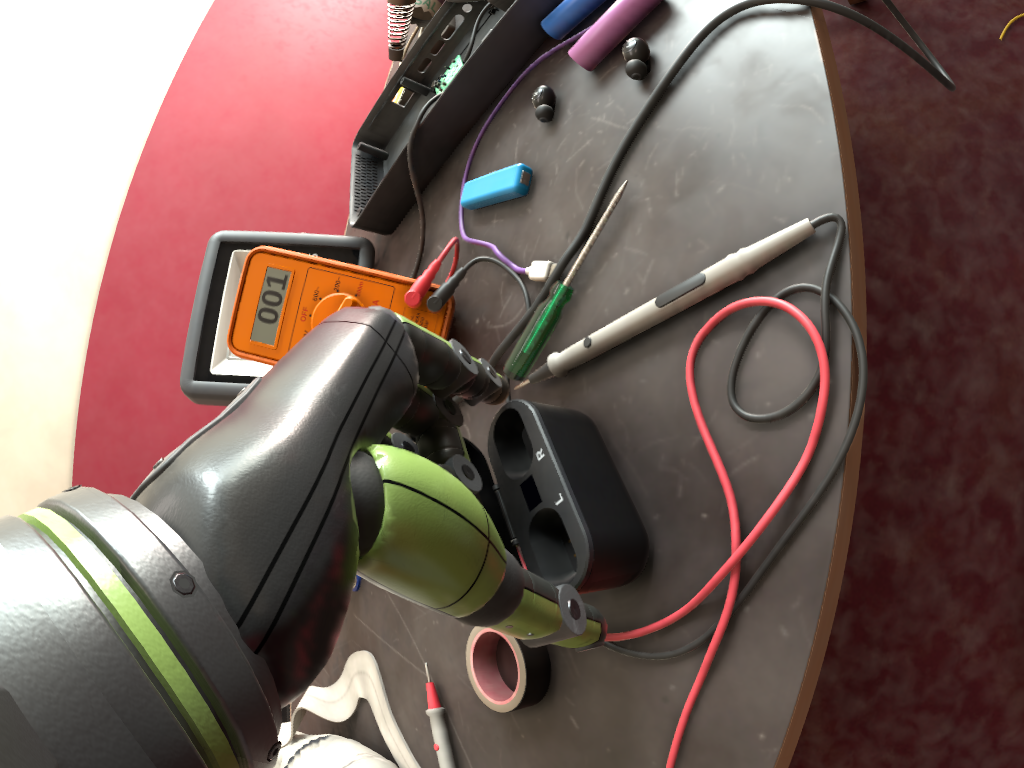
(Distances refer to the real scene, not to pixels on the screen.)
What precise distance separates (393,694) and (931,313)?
922 mm

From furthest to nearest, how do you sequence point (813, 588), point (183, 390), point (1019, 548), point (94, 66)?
point (94, 66)
point (1019, 548)
point (183, 390)
point (813, 588)

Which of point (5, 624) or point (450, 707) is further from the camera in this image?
point (450, 707)

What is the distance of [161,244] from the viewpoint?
106.2cm

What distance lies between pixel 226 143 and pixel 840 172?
1.454m

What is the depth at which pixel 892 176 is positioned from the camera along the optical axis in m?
0.726

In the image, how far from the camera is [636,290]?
216 mm

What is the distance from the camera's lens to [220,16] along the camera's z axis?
1077 mm

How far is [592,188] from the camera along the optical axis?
0.248m

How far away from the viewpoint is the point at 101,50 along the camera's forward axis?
2.900ft

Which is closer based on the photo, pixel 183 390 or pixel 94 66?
pixel 183 390

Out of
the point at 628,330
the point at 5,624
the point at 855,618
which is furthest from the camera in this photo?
the point at 855,618

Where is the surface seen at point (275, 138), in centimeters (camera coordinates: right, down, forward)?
(-66.1, -68.6, 123.2)

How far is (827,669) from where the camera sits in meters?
0.689

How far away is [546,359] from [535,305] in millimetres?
28

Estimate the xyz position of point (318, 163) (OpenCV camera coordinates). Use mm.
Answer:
(-552, -630, 1318)

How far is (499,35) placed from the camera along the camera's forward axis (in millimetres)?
294

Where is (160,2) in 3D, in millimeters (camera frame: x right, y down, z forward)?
(-1018, -1105, 962)

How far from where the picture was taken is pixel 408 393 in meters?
0.126

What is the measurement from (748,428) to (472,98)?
0.302 m

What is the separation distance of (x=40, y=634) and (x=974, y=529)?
94.4 cm

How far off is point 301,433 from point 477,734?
247mm

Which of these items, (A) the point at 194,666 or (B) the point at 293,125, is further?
(B) the point at 293,125
